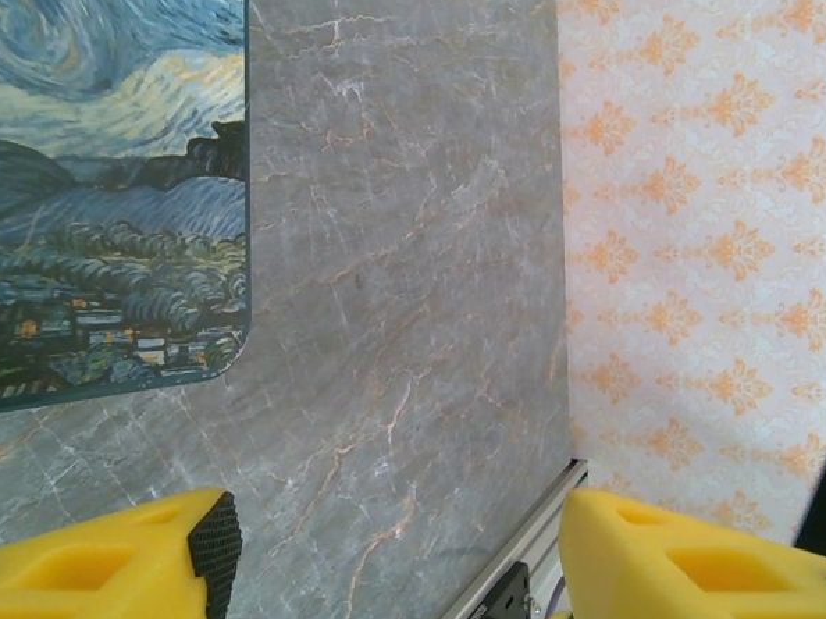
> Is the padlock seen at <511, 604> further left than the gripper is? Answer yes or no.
no
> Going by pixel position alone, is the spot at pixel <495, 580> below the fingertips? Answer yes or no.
yes
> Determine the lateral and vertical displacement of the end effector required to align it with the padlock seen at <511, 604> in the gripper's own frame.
right 9.4 cm; down 33.4 cm
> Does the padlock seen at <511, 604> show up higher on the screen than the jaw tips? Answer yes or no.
no
